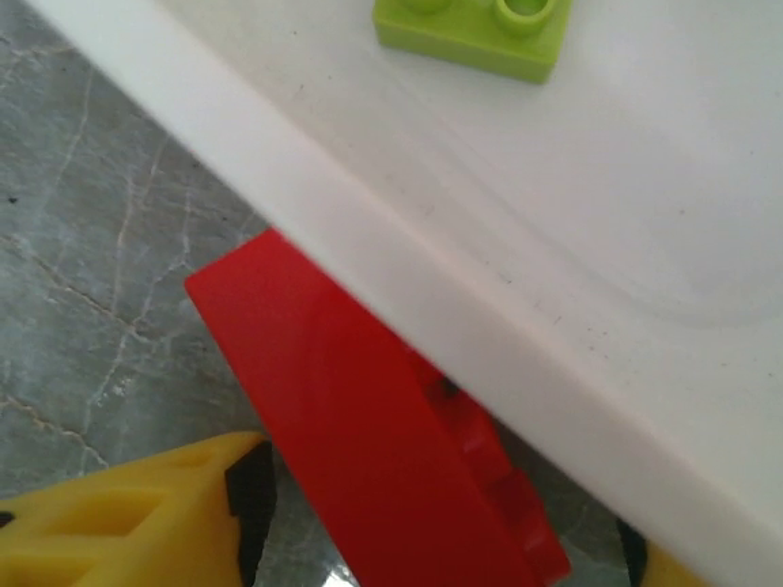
Q: How far off is the red brick @ (369, 425) from the hand's fingertips?
A: 3 cm.
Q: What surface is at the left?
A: A grey, marble-like surface with pale veins
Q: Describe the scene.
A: A red toy brick with studs along one side sits between the yellow and black fingers of a gripper, partly hidden by the edge of a white tray-like object. A lime green studded toy brick is on the white object, cut off by the top of the photo. A grey, veined surface shows on the left.
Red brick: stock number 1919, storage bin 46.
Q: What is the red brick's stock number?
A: 1919
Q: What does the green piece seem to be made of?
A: It seems to be made of plastic.
